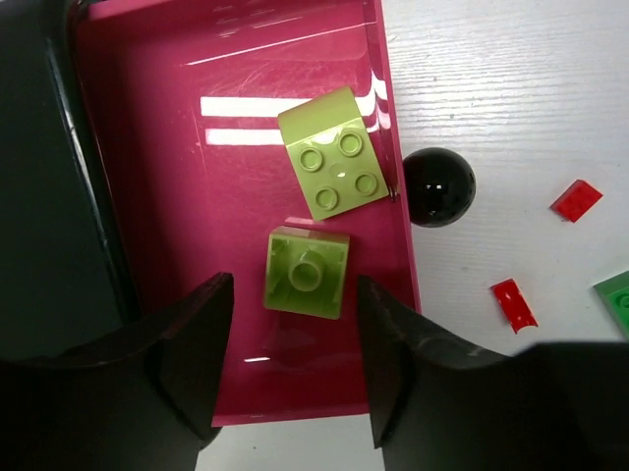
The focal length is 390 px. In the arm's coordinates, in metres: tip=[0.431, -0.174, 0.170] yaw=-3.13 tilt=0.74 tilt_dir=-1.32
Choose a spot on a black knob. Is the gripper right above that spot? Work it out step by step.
Black knob: pixel (439, 177)
Going straight down, the gripper lands at: (297, 278)
Offset right in the image: about 0.052 m
Offset up in the image: about 0.040 m
Image right, in the arm's axes = (cos(yaw), sin(yaw)) = (cos(-3.13), sin(-3.13)) = (-1.000, -0.012)
Image up, in the arm's axes = (-sin(yaw), cos(yaw)) = (0.012, -1.000)
Move = offset right * image right + offset up * image up = 0.052 * (-1.000, -0.012) + 0.040 * (0.012, -1.000) = (-0.052, -0.041) m
Goal = tip + move = (0.431, -0.174) + (-0.052, -0.041) = (0.379, -0.215) m
Length of the move = sqrt((-0.052)^2 + (-0.041)^2) = 0.066 m
Lined up (within 0.02 m)? 0.066 >= 0.02, so no
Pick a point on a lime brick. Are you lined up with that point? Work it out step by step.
Lime brick: pixel (324, 132)
Going straight down, the gripper lands at: (297, 278)
Offset right in the image: about 0.011 m
Offset up in the image: about 0.056 m
Image right, in the arm's axes = (cos(yaw), sin(yaw)) = (cos(-3.13), sin(-3.13)) = (-1.000, -0.012)
Image up, in the arm's axes = (-sin(yaw), cos(yaw)) = (0.012, -1.000)
Move = offset right * image right + offset up * image up = 0.011 * (-1.000, -0.012) + 0.056 * (0.012, -1.000) = (-0.010, -0.056) m
Goal = tip + move = (0.431, -0.174) + (-0.010, -0.056) = (0.421, -0.230) m
Length of the move = sqrt((-0.010)^2 + (-0.056)^2) = 0.057 m
Lined up (within 0.02 m)? 0.057 >= 0.02, so no
